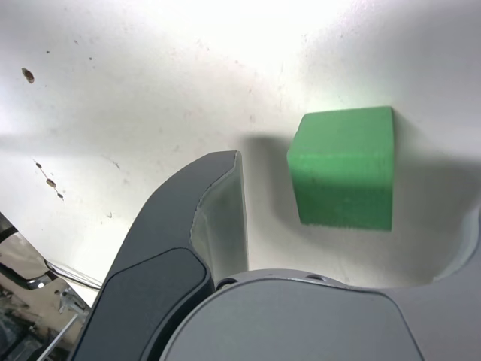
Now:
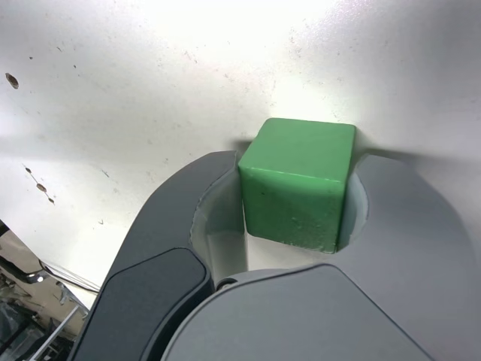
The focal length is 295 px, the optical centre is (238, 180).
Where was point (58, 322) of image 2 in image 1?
[56, 332]
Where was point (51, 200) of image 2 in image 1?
[60, 195]
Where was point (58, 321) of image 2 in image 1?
[57, 331]
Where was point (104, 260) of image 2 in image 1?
[111, 256]
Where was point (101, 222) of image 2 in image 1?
[110, 216]
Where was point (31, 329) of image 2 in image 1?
[29, 341]
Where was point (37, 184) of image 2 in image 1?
[47, 180]
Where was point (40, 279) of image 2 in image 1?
[41, 285]
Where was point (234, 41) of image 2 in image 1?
[245, 28]
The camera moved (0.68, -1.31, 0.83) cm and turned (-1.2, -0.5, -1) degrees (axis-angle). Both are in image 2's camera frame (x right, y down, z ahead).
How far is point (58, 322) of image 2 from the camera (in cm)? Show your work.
Match in image 1: (56, 332)
Lens distortion: small
Without the rotation = (56, 332) rotated by (1.2, 0.5, 1) degrees = (59, 320)
Disparity in y = 320 - 322 = -2 px, too small to triangulate
Estimated depth ~ 383.6 cm
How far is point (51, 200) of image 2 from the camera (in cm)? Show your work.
Match in image 1: (60, 195)
Lens distortion: small
Without the rotation = (60, 195) rotated by (1.2, 0.5, 1) degrees = (63, 186)
Disparity in y = 186 - 200 = -14 px
Pixels from centre = 186 - 180 = 6 px
Depth = (focal length * move down - pixels from centre * move ahead) / disparity = (295 * (-1.31) - 6 * 0.83) / (-14) = (-386.45 - 4.98) / (-14) = -391.43 / (-14) = 28.0 cm
